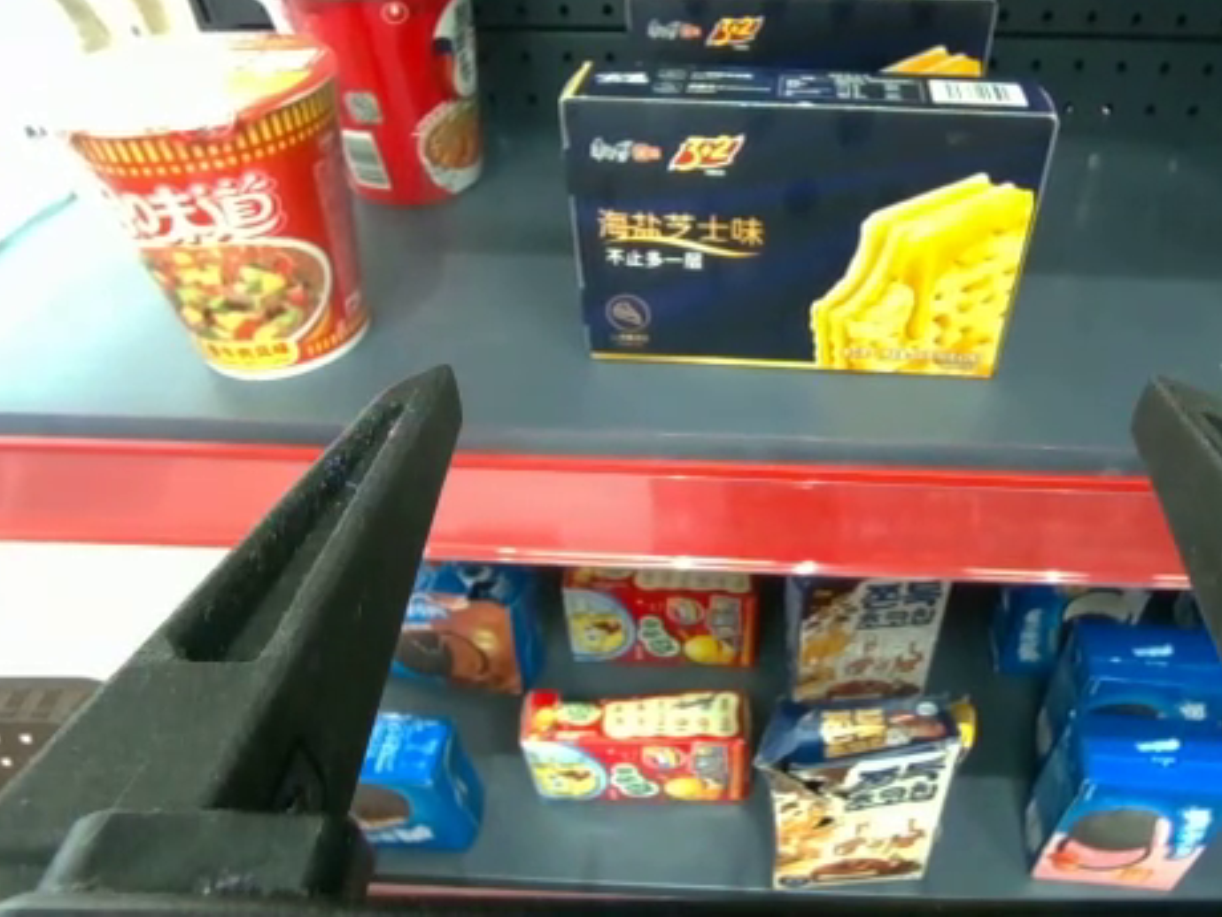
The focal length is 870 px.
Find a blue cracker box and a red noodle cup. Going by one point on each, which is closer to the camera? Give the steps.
Blue cracker box: pixel (800, 203), depth ≈ 27.1 cm
Red noodle cup: pixel (205, 123), depth ≈ 24.6 cm
Depths: 24.6 < 27.1
Closer to the camera: red noodle cup
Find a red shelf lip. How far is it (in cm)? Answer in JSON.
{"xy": [553, 509], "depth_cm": 28.1}
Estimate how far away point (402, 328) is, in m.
0.331
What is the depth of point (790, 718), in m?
0.489
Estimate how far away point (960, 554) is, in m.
0.283
